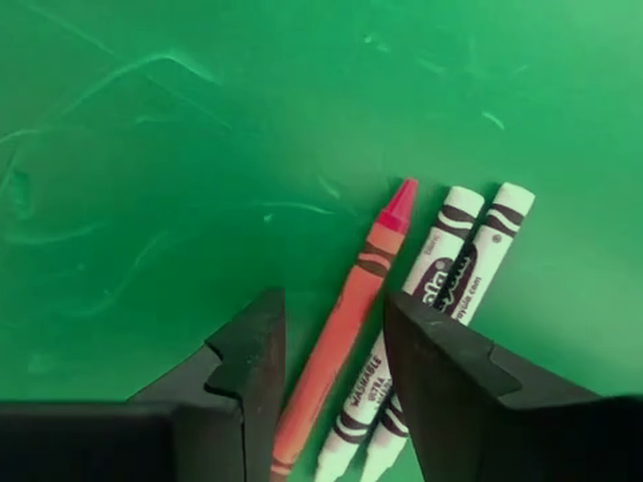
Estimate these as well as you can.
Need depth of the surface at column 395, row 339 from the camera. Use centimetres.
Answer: ~9.7 centimeters
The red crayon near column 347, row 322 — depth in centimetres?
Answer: ~11.3 centimeters
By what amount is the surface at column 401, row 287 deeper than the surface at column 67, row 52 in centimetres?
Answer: ~2.4 centimeters
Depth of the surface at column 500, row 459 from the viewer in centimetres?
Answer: ~6.0 centimeters
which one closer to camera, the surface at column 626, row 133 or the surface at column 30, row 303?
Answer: the surface at column 30, row 303
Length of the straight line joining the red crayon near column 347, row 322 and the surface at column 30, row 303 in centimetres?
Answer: ~7.8 centimeters
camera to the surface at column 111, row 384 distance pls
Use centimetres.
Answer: ~11.0 centimeters
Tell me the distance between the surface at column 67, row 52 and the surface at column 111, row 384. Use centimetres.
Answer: ~8.1 centimeters
